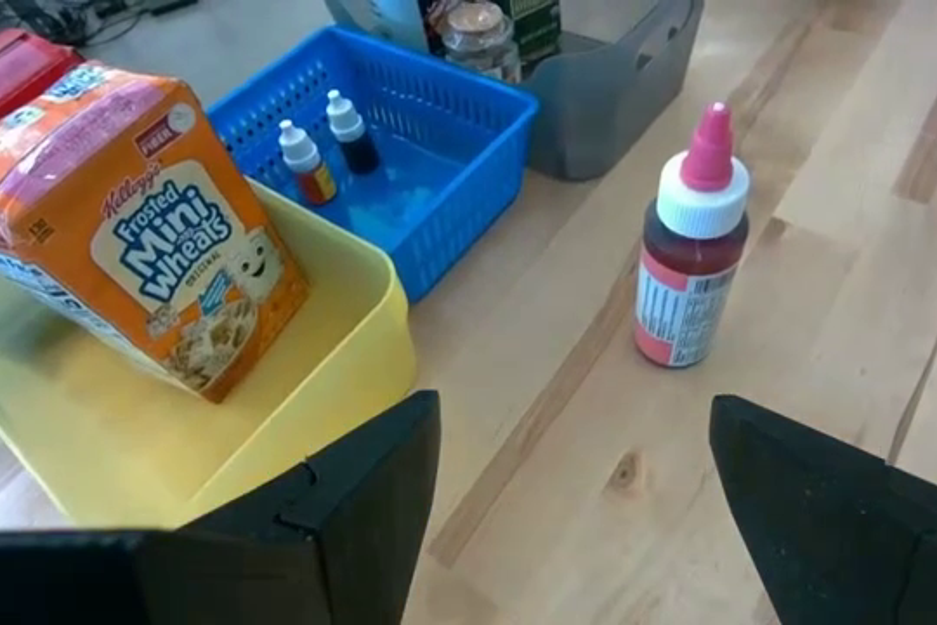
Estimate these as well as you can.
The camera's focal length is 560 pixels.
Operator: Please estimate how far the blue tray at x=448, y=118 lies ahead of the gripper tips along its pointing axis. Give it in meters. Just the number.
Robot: 0.228
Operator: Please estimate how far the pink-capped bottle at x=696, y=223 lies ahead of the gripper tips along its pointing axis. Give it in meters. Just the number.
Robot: 0.077
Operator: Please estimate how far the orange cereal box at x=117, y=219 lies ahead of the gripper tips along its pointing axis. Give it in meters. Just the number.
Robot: 0.087
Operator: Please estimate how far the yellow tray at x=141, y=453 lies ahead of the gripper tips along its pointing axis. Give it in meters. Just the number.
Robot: 0.115
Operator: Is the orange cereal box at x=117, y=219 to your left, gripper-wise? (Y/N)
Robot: Y
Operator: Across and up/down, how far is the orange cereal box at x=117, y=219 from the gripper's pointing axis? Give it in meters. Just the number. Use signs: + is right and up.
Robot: -0.145, 0.023
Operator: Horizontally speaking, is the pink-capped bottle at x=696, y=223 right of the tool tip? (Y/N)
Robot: Y
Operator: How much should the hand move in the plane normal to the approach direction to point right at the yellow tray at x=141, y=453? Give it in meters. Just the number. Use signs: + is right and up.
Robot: -0.182, -0.086
